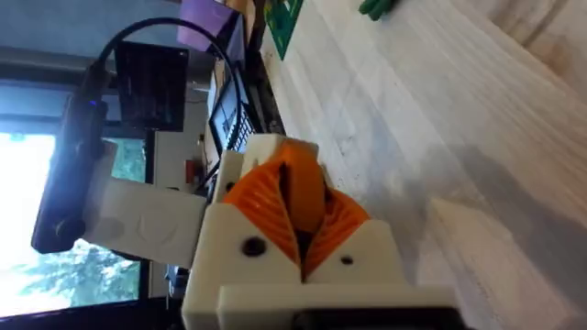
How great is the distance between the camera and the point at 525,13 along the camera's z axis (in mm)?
229

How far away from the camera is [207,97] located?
2327 mm

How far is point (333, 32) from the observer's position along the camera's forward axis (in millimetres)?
484

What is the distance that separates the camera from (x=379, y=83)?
1.248 ft

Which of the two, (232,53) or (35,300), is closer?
(232,53)

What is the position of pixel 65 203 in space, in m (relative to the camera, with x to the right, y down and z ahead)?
(-0.181, 0.034, 0.262)

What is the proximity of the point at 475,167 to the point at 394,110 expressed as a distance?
114 mm

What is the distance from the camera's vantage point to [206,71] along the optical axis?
7.609ft

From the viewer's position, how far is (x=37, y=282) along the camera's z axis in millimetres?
2595

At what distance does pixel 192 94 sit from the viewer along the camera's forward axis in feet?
7.942

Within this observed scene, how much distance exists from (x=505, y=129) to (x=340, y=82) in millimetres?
253

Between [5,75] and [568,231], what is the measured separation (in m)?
3.826

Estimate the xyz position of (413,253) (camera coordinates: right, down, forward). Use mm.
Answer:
(111, 90, 324)

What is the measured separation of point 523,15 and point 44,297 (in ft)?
11.018

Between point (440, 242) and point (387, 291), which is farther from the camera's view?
point (440, 242)

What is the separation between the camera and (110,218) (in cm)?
27.9

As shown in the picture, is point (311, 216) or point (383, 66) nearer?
point (311, 216)

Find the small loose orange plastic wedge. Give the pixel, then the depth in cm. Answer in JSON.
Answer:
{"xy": [298, 198], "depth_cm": 17.7}
